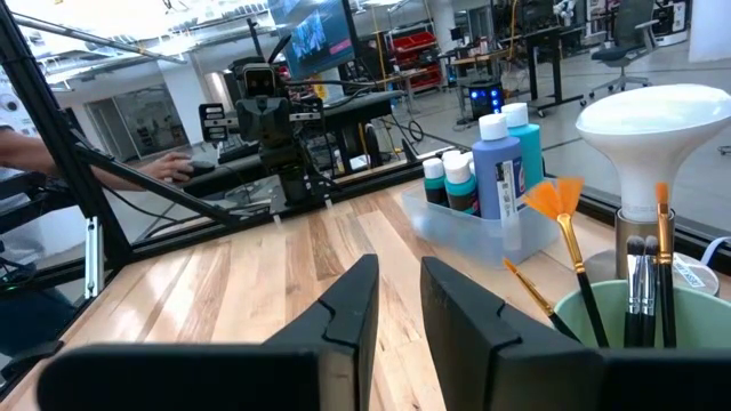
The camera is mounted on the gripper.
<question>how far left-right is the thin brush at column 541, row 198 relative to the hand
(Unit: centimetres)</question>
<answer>right: 8.5 centimetres</answer>
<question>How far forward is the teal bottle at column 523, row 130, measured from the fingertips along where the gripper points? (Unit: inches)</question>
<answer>roughly 12.4 inches</answer>
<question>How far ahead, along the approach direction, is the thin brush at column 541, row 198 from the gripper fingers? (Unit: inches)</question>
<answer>roughly 3.7 inches</answer>
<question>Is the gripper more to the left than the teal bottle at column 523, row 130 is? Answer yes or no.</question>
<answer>yes</answer>
